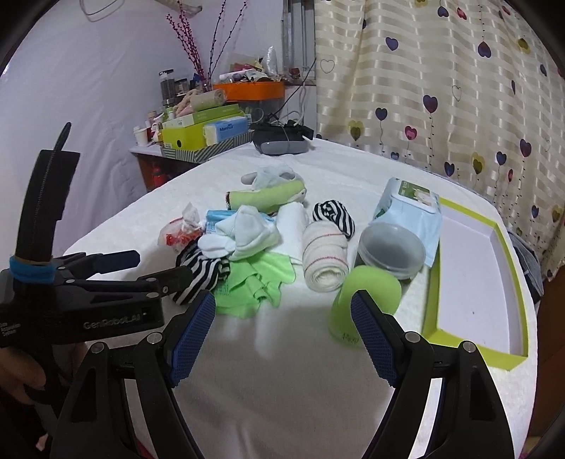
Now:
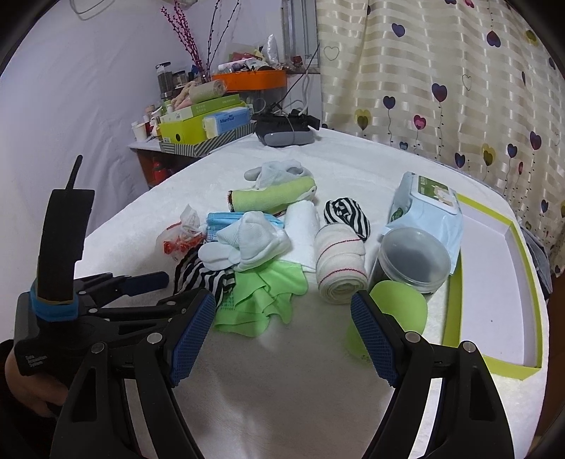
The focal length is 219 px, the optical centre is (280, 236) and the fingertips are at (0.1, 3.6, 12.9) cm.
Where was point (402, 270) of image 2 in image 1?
[380, 259]
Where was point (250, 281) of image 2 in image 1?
[243, 270]
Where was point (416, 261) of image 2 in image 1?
[394, 252]
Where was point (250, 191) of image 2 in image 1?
[246, 192]
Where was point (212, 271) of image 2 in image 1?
[209, 259]
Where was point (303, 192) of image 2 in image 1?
[294, 194]
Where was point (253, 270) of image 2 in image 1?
[246, 260]
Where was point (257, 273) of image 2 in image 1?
[249, 263]
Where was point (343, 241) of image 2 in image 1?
[327, 235]
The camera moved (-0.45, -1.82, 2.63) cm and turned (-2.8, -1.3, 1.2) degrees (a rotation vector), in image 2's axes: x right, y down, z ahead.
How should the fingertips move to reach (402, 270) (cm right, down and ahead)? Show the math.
In image 1: (380, 259)
Lens distortion: too large to triangulate
Depth by eye ≈ 15.0 cm
Right of the camera ≈ 9.4 cm
Down from the camera ≈ 2.6 cm
From the fingertips = (right, down, depth) − fingertips = (9.4, 2.6, 15.0) − (0.1, 3.6, 12.9) = (9.3, -1.0, 2.1) cm
Between the fingers? no
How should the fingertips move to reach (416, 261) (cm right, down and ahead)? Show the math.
In image 1: (394, 252)
Lens distortion: too large to triangulate
Depth by eye ≈ 15.7 cm
Right of the camera ≈ 11.4 cm
Down from the camera ≈ 2.1 cm
From the fingertips = (right, down, depth) − fingertips = (11.4, 2.1, 15.7) − (0.1, 3.6, 12.9) = (11.3, -1.5, 2.8) cm
Between the fingers? no
